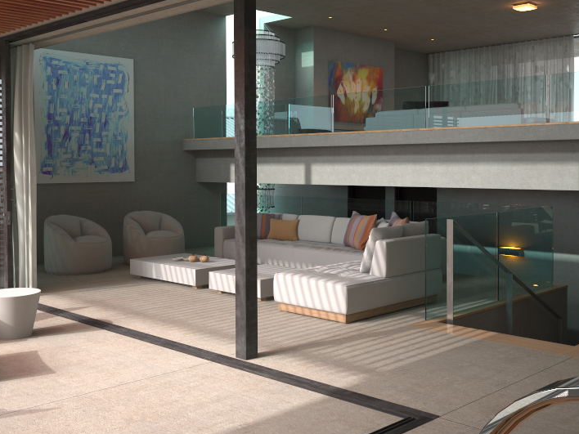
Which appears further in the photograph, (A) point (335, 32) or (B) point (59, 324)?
(A) point (335, 32)

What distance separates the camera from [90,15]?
22.3 feet

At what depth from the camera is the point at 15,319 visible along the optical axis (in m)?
6.42

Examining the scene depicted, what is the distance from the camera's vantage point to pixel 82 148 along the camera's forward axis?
37.8 ft

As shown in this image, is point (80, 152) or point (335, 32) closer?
point (80, 152)

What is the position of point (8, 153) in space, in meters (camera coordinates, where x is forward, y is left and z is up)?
(8.21, 3.15, 0.72)

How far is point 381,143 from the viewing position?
9.71 metres

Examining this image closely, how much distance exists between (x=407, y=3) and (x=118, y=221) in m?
6.17

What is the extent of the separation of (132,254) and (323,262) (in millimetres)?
3189

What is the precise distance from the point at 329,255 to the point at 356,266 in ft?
4.69

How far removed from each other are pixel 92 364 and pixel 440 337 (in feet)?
9.48

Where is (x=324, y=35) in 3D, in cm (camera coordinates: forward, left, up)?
(1459, -71, 371)

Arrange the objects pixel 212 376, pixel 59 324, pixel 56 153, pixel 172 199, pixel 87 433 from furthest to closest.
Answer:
pixel 172 199, pixel 56 153, pixel 59 324, pixel 212 376, pixel 87 433

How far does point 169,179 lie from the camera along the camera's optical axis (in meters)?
12.8

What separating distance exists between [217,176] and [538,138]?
20.3 ft

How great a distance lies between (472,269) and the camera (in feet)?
24.7

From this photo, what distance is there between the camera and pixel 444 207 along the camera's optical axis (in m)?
9.99

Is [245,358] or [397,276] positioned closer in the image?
[245,358]

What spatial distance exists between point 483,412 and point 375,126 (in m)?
6.13

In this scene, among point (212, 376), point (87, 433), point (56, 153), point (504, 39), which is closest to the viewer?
point (87, 433)

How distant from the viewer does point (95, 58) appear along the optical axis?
1160 cm

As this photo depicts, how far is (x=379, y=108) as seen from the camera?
32.7 ft

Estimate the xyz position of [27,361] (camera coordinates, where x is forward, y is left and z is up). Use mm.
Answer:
(5749, 2031, -1119)
